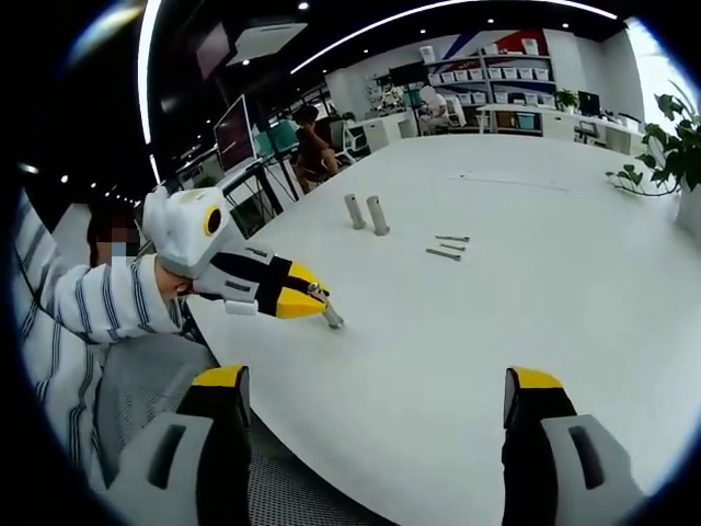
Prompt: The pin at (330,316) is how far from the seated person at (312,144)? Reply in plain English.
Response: The segment joining the seated person at (312,144) and the pin at (330,316) has a length of 224.1 cm.

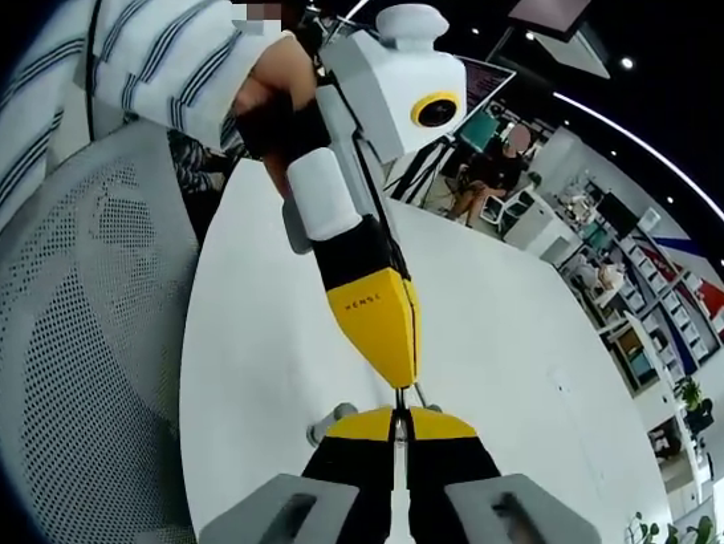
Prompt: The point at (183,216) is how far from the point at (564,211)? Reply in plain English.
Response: The segment joining the point at (564,211) and the point at (183,216) has a length of 490.4 cm.

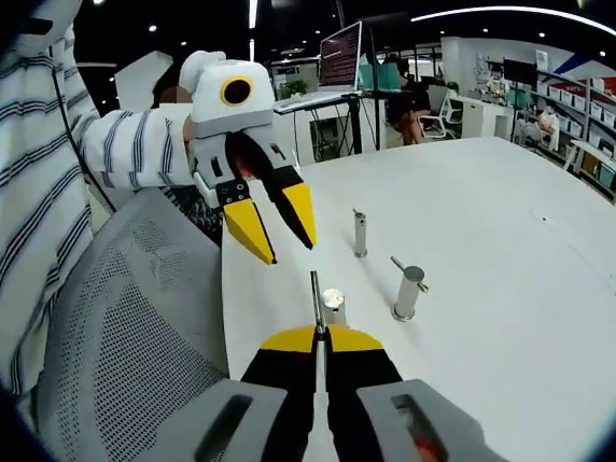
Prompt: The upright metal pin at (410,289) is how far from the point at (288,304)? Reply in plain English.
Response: The segment joining the point at (288,304) and the upright metal pin at (410,289) has a length of 14.2 cm.

